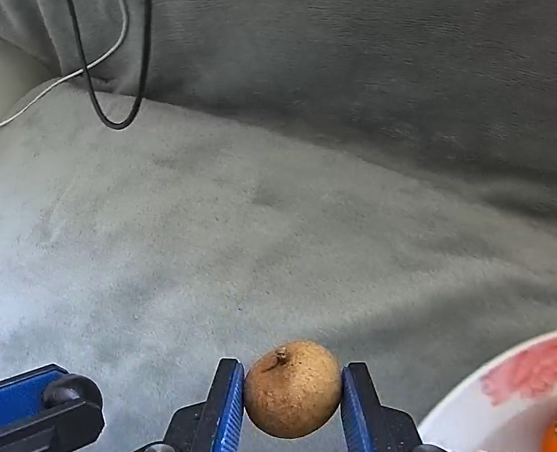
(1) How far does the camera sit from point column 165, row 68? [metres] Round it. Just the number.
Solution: 0.28
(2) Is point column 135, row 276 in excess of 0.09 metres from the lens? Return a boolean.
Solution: True
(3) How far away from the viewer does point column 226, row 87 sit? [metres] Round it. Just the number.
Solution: 0.26
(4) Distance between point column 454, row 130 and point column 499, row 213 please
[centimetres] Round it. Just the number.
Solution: 5
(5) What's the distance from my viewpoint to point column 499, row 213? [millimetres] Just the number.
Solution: 190
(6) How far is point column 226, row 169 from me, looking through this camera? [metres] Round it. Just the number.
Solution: 0.24
